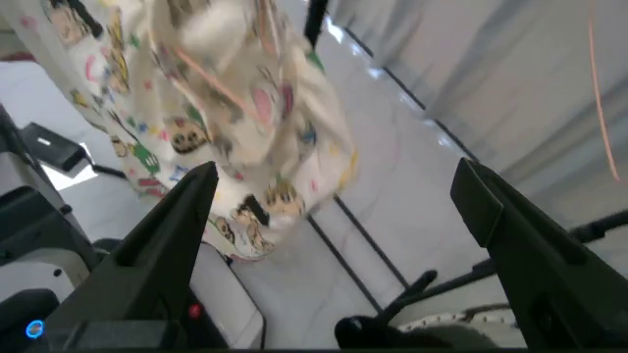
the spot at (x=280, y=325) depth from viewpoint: 98 centimeters.
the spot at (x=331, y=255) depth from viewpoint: 113 centimeters.
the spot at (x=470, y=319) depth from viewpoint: 66 centimeters.
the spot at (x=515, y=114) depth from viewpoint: 120 centimeters.
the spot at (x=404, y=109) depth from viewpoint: 154 centimeters.
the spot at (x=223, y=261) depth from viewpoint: 82 centimeters.
